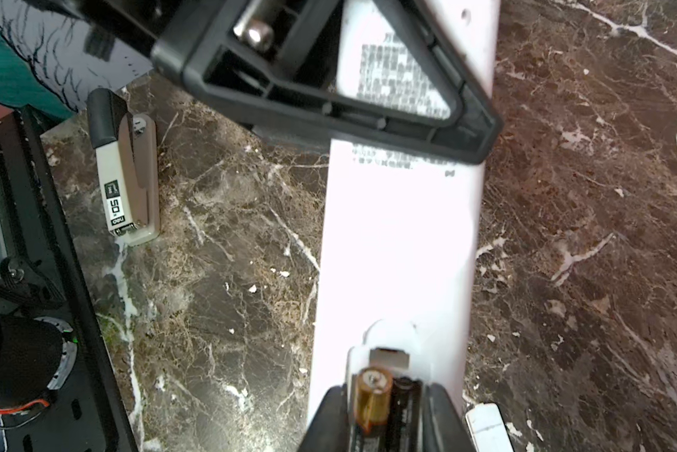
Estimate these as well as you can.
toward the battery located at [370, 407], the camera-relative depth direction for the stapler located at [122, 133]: closer
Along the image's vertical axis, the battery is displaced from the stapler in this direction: down.
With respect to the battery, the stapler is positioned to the left in the frame.
